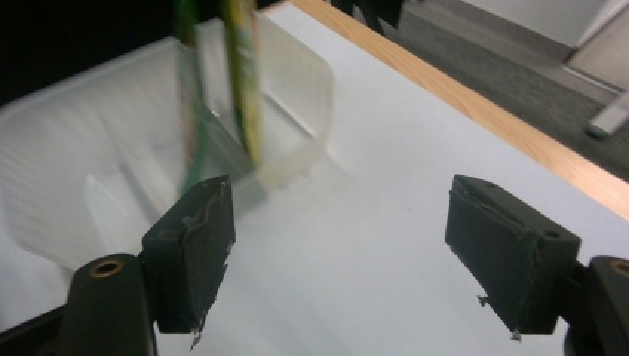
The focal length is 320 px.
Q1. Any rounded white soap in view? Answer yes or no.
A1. no

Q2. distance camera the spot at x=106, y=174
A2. approximately 0.31 m

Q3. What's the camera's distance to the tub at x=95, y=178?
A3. approximately 0.31 m

